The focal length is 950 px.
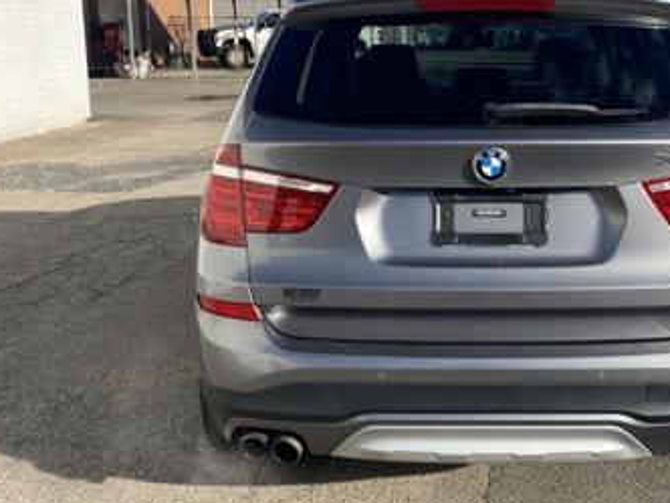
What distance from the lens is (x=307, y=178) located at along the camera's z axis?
2734mm

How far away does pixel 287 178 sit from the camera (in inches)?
109

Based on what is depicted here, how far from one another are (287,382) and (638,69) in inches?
55.5

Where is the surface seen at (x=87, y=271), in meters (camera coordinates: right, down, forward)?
(-1.61, 0.12, 6.52)

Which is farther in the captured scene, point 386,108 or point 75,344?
point 75,344

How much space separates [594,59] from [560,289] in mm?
768

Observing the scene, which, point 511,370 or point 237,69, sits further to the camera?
point 237,69

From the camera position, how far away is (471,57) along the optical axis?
302 centimetres

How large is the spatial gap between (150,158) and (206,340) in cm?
937

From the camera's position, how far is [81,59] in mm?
16869

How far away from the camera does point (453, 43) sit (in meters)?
3.02

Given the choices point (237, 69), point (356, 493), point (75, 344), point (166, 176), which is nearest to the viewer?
point (356, 493)

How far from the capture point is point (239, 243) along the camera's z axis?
2845mm

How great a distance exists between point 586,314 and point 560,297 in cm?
10

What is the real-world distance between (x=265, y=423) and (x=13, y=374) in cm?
232

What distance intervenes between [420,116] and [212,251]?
740mm

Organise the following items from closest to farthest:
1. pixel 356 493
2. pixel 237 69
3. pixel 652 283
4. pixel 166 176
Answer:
pixel 652 283 < pixel 356 493 < pixel 166 176 < pixel 237 69

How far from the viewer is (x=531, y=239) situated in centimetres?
266

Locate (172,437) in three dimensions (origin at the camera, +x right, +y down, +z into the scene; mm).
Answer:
(-648, 748, 4030)

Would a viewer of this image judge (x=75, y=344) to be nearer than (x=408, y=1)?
No

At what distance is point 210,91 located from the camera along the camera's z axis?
78.1 feet

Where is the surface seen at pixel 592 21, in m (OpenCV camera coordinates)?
(0.80, -0.72, 2.87)

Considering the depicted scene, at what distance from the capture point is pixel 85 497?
360 cm
